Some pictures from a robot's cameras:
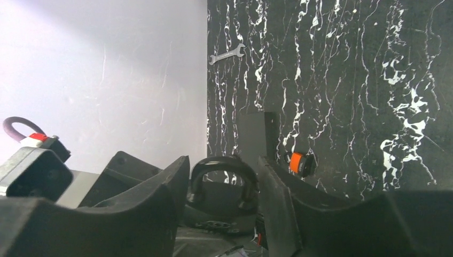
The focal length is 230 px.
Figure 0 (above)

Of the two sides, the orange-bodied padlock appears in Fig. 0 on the right.
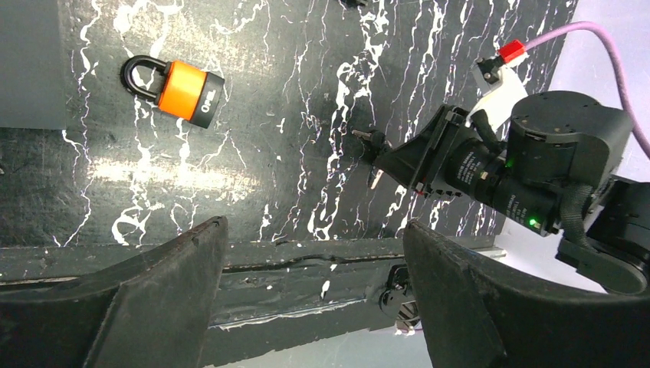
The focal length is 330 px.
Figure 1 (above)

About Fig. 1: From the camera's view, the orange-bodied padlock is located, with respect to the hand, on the left.
